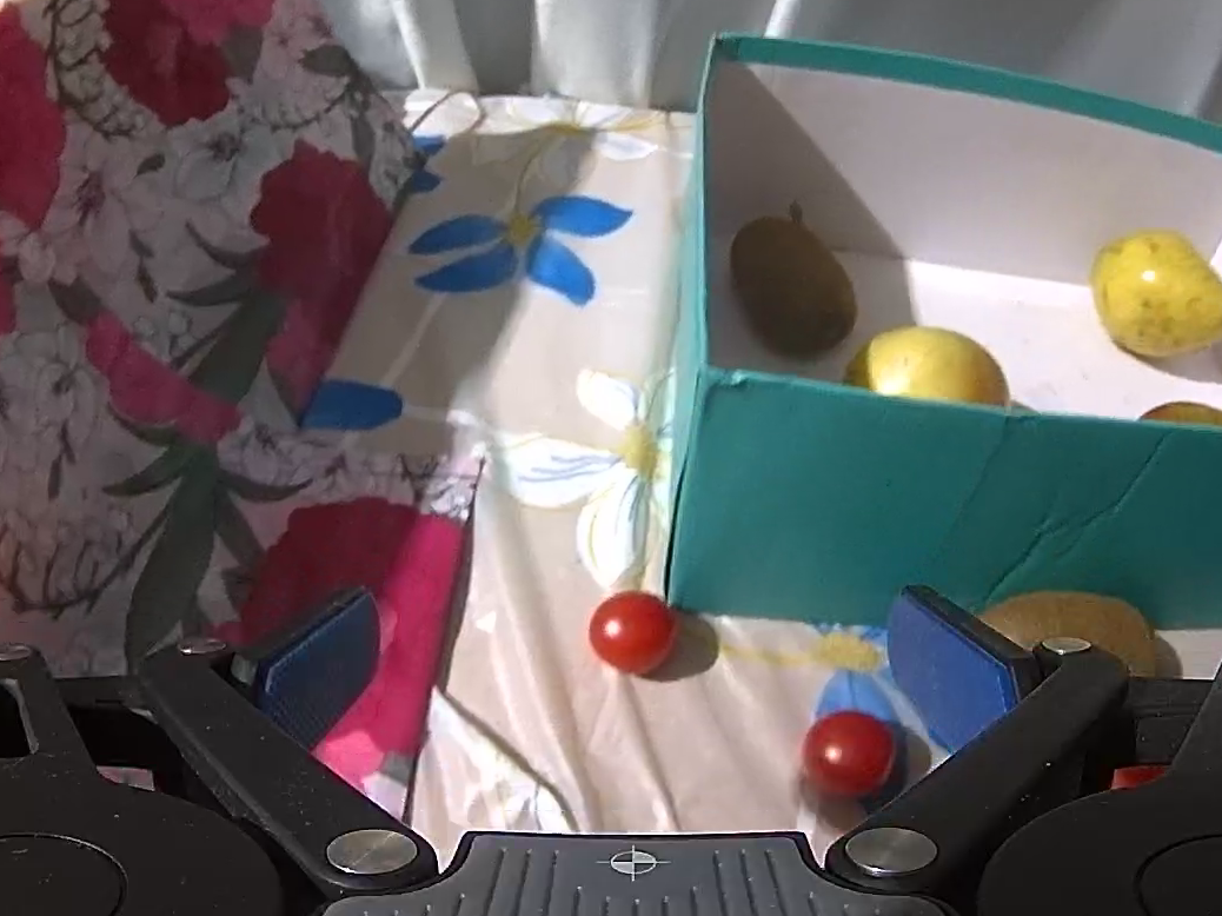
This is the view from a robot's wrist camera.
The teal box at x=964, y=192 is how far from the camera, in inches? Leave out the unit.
15.2
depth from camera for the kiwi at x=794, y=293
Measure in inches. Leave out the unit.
13.8
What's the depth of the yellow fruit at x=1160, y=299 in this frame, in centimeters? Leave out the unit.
35.8
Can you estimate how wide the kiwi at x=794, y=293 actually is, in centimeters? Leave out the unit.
4.6
